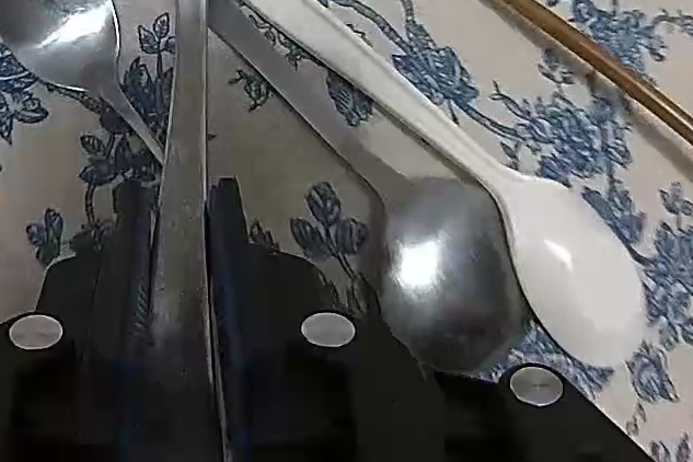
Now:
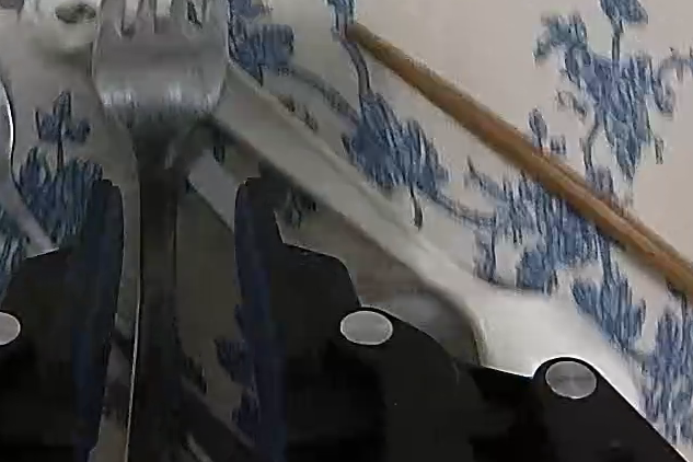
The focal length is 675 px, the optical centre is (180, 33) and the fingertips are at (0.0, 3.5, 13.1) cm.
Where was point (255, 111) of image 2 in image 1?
[323, 27]
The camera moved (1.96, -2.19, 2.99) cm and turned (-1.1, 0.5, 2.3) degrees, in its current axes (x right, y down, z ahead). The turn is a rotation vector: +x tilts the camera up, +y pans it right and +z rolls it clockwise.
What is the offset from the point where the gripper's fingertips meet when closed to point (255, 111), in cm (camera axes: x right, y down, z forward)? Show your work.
Match in image 1: (323, 27)
Lens distortion: small
With the camera's turn undone = (323, 27) rotated by (1.1, -0.5, -2.3) degrees = (316, 8)
Shift in y = 8 - 111 = -103 px
Pixels from centre = 8 - 33 = -25 px
Depth = (focal length * move down - pixels from centre * move ahead) / shift = (675 * (-2.19) - (-25) * 2.99) / (-103) = (-1478.25 - (-74.75)) / (-103) = -1403.5 / (-103) = 13.6 cm
Right of the camera = (x - centre x) * depth / focal length = (255 - 180) * 13.6 / 675 = 1.5 cm
Down from the camera = (y - centre y) * depth / focal length = (111 - 33) * 13.6 / 675 = 1.6 cm
From the fingertips = (right, down, depth) - fingertips = (1.5, 1.6, 13.6) - (0.0, 3.5, 13.1) = (1.5, -1.9, 0.5) cm
Between the fingers? maybe
